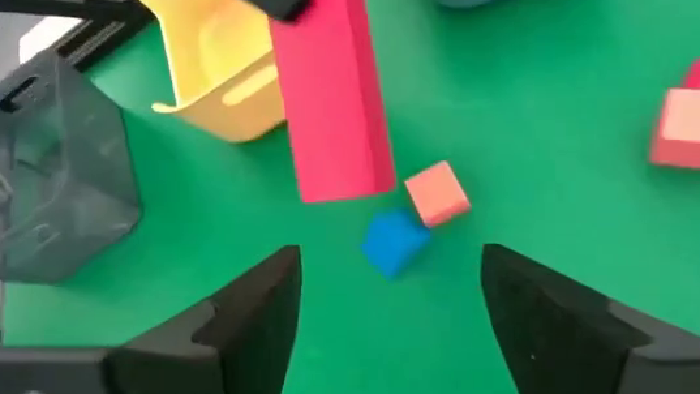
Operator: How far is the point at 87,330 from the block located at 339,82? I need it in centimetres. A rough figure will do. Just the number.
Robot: 36
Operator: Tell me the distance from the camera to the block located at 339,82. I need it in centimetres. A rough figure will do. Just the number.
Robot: 11
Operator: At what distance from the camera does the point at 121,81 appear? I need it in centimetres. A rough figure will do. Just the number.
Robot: 47
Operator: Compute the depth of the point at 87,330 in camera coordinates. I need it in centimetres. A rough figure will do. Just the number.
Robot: 35
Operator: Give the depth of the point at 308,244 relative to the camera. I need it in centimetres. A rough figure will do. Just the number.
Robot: 30
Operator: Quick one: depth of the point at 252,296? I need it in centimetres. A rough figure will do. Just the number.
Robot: 7
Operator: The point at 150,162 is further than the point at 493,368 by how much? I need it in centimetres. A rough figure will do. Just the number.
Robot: 17
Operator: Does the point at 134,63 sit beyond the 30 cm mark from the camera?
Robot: yes
